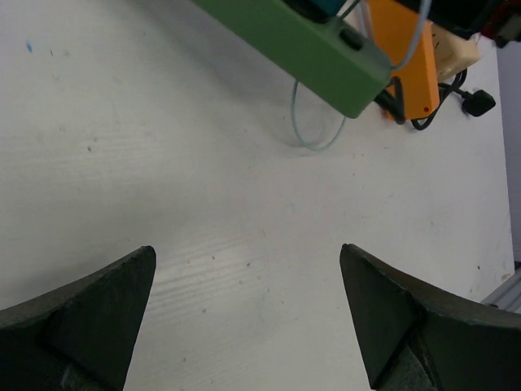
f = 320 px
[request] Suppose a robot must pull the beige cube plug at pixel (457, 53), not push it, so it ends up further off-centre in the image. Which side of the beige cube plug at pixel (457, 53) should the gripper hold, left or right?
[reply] right
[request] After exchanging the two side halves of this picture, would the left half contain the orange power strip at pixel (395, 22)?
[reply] yes
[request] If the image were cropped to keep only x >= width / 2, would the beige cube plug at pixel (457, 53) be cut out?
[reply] no
